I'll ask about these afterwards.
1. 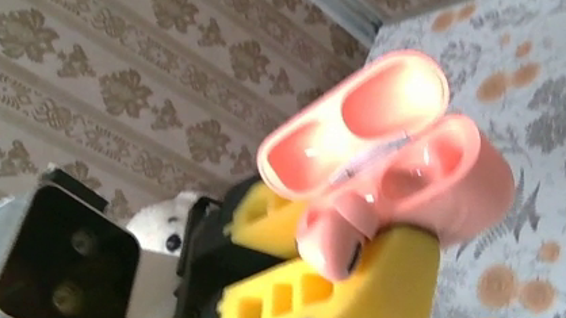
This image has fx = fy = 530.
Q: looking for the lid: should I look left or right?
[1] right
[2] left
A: 1
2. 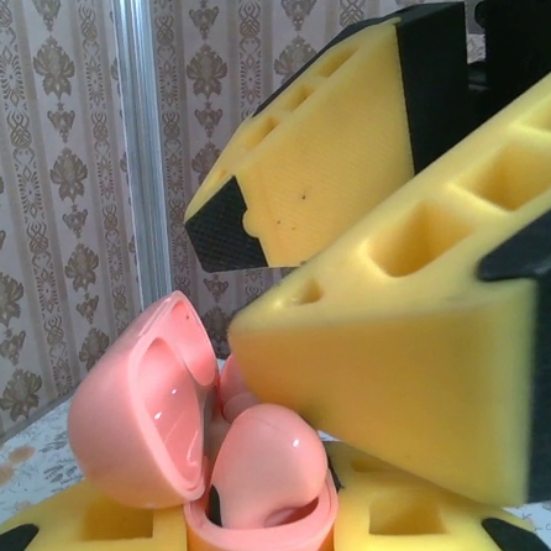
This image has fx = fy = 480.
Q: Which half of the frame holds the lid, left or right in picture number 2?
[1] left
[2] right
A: 1
